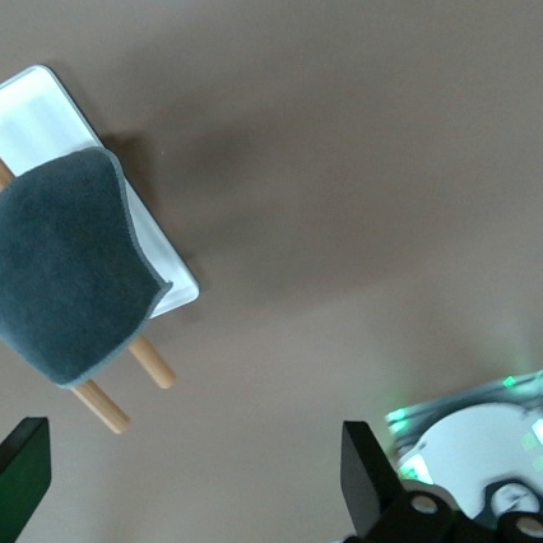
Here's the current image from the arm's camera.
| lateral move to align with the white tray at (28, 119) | Left by 0.144 m |
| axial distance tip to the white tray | 0.226 m |
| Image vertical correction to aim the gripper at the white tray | Up |
